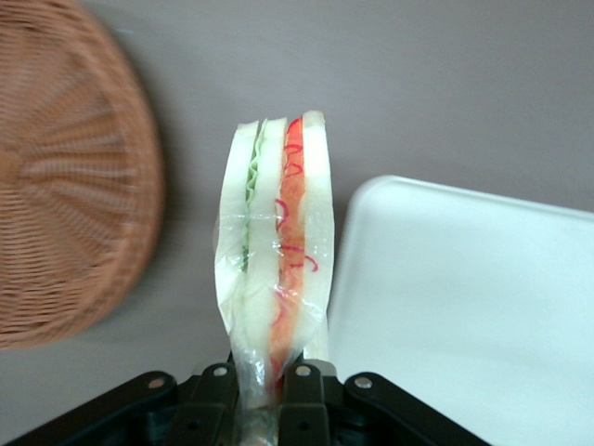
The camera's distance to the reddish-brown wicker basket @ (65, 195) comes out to 303 mm.
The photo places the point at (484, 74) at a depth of 288 mm.
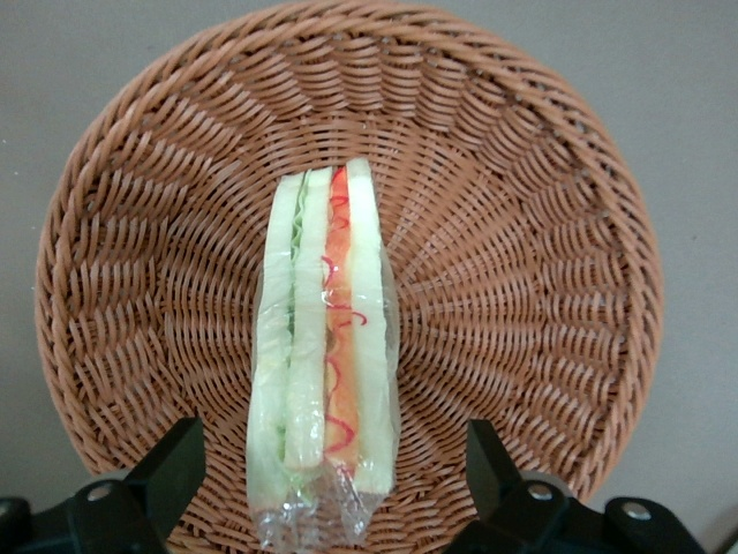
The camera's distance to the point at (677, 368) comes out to 273 mm.
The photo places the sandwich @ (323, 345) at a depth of 162 mm.
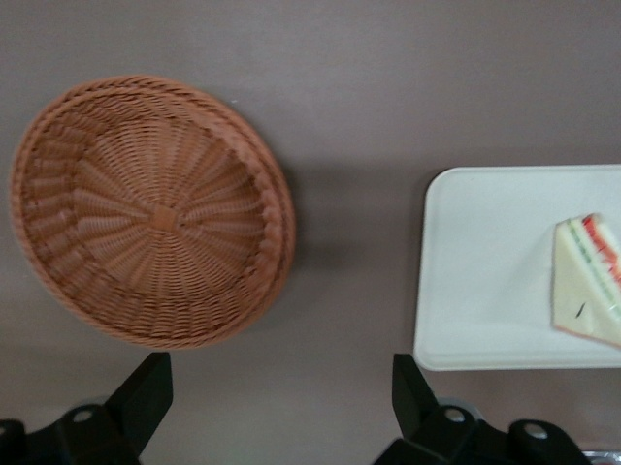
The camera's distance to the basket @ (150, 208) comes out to 425 mm.
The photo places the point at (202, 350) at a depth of 500 mm.
